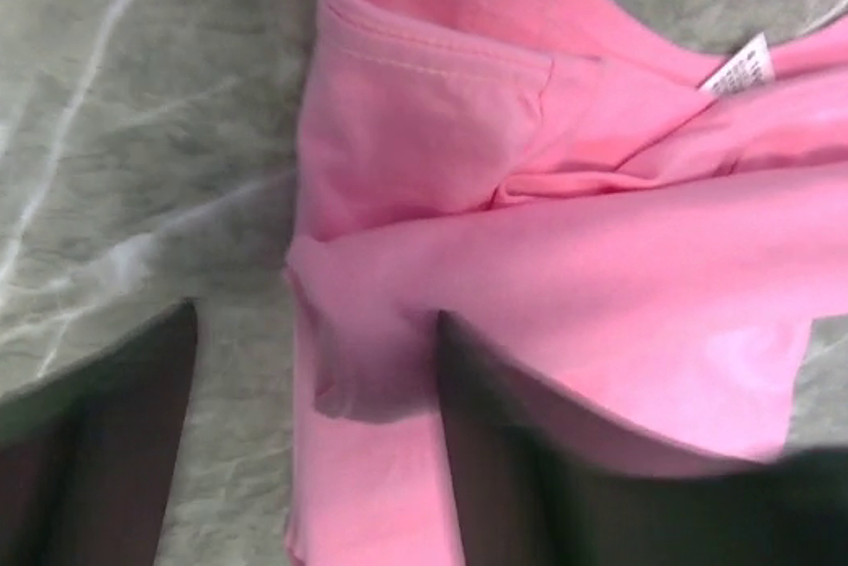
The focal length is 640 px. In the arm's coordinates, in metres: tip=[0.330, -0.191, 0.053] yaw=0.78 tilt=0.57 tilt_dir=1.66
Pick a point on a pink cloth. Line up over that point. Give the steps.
Pink cloth: at (521, 164)
Spot straight below the gripper: (314, 320)
Error right in the picture ≈ 0.063 m
Error up in the picture ≈ 0.028 m
Picture right, in the arm's axes = (cos(yaw), sin(yaw)) = (cos(0.78), sin(0.78)) = (0.711, 0.703)
Picture up, in the arm's axes = (-sin(yaw), cos(yaw)) = (-0.703, 0.711)
Move = error right · picture right + error up · picture up = 0.063 · (0.711, 0.703) + 0.028 · (-0.703, 0.711) = (0.025, 0.064) m
Goal = tip + move = (0.330, -0.191) + (0.025, 0.064) = (0.355, -0.127) m
Length of the move = √(0.025² + 0.064²) = 0.069 m
Already lined up (within 0.02 m)? 0.069 ≥ 0.02, so no
